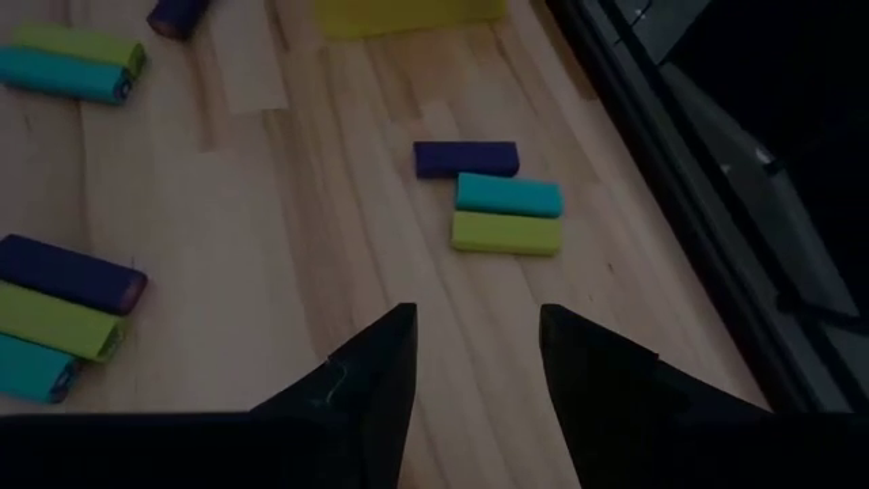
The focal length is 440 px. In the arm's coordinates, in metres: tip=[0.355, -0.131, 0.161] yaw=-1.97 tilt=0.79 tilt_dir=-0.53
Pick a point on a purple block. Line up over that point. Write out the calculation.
Purple block: pixel (444, 158)
Where the gripper would land: (419, 394)
Gap right in the image ≈ 0.014 m
Gap up in the image ≈ 0.158 m
Image right, in the arm's axes = (cos(yaw), sin(yaw)) = (cos(-1.97), sin(-1.97)) = (-0.389, -0.921)
Image up, in the arm's axes = (-sin(yaw), cos(yaw)) = (0.921, -0.389)
Move = gap right · image right + gap up · image up = 0.014 · (-0.389, -0.921) + 0.158 · (0.921, -0.389) = (0.140, -0.074) m
New position = tip + move = (0.355, -0.131) + (0.140, -0.074) = (0.495, -0.205) m
Distance to move = √(0.140² + (-0.074)²) = 0.158 m
Lined up before the move (within 0.02 m)? 0.158 ≥ 0.02, so no
